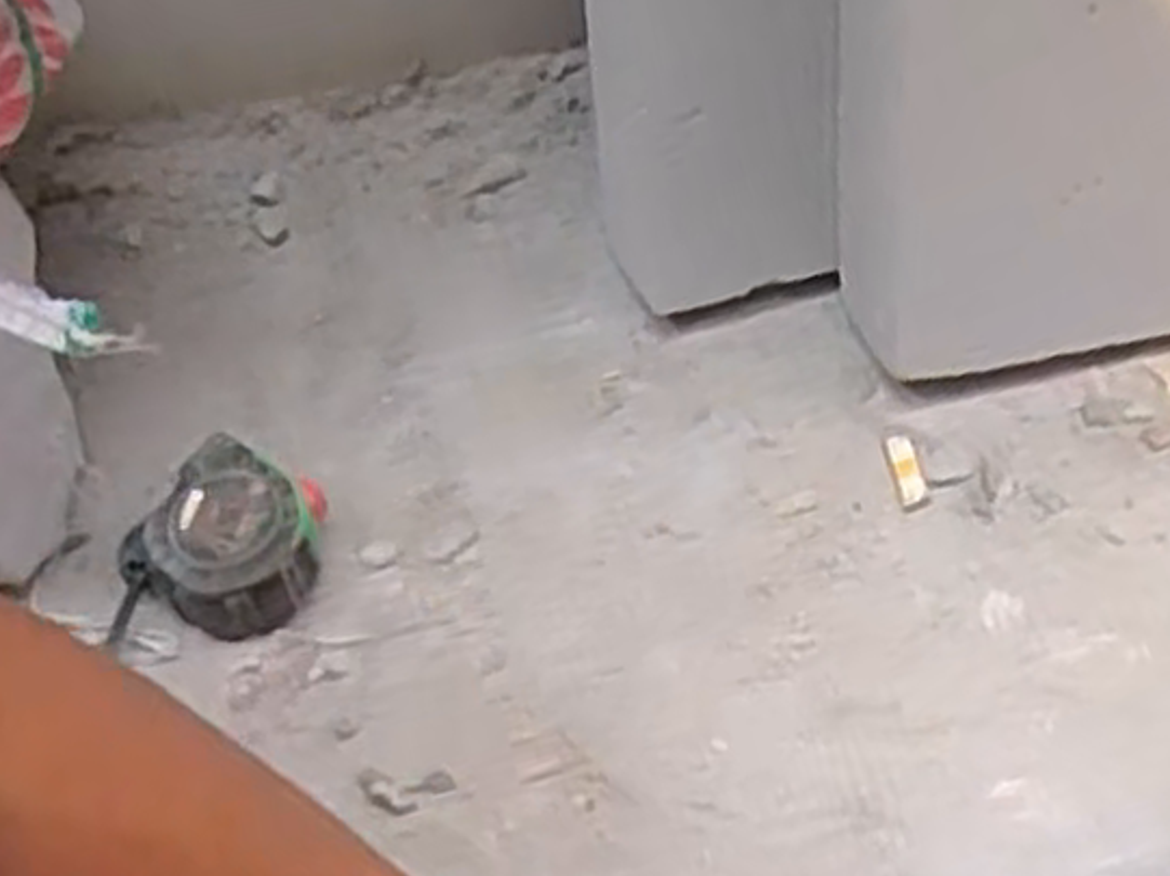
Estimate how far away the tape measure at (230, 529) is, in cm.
67.8
